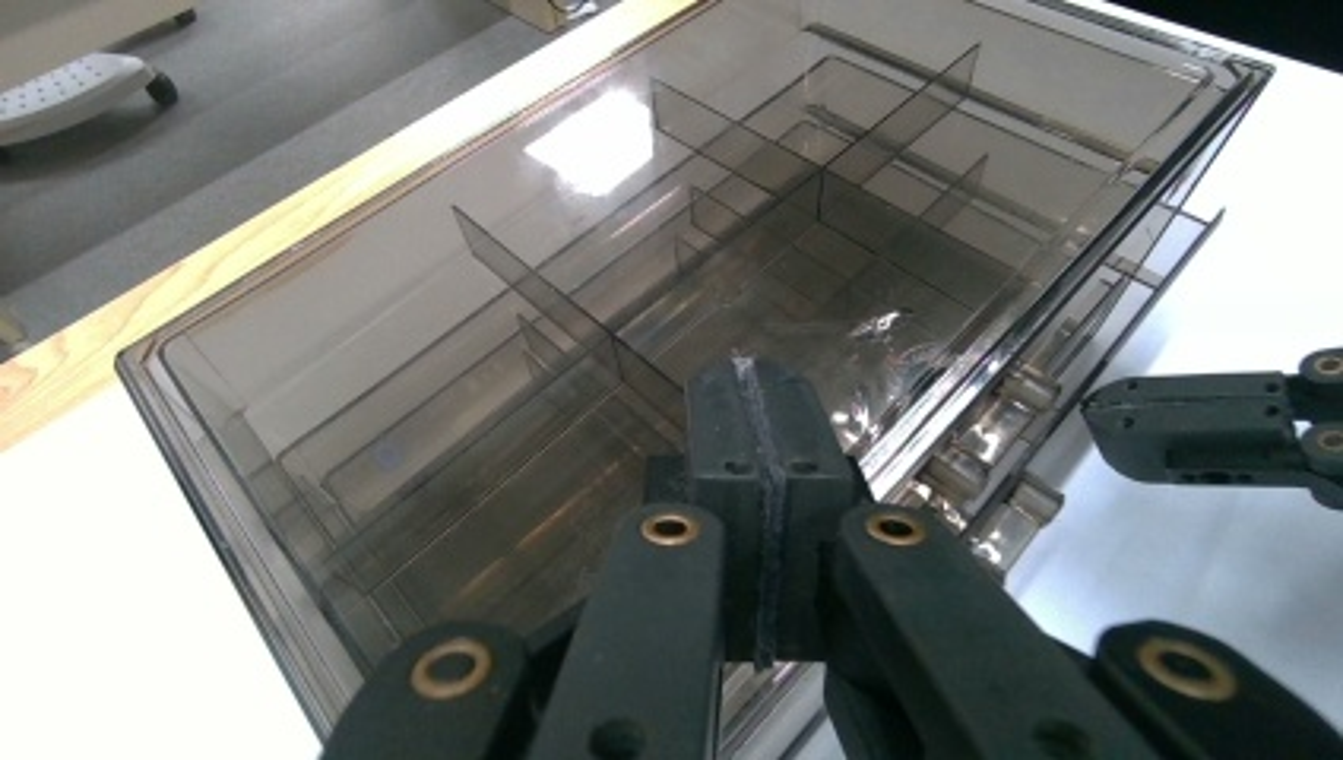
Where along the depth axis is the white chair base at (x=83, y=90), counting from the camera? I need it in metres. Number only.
1.336
